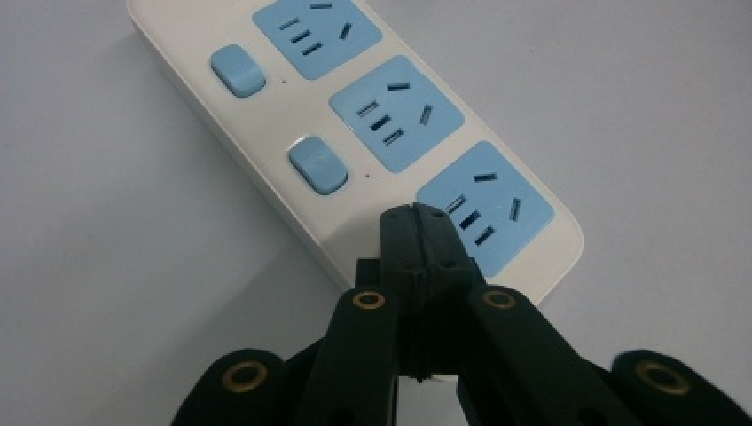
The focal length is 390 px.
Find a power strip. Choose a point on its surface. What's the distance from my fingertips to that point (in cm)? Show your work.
Where the fingertips would meet: pixel (408, 238), depth ≈ 11.4 cm
Power strip: pixel (355, 139), depth ≈ 12.4 cm
Forward = object depth - fingertip depth = 12.4 - 11.4 = 1.0 cm
Right of the fingertips ≈ -1.6 cm
Down from the fingertips ≈ -3.1 cm
Straight-line distance = √(forward² + right² + down²) = √(1.0² + (-1.6)² + (-3.1)²) = 3.6 cm
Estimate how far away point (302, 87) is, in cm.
12.7
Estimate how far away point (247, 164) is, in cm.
12.3
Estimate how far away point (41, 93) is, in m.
0.144
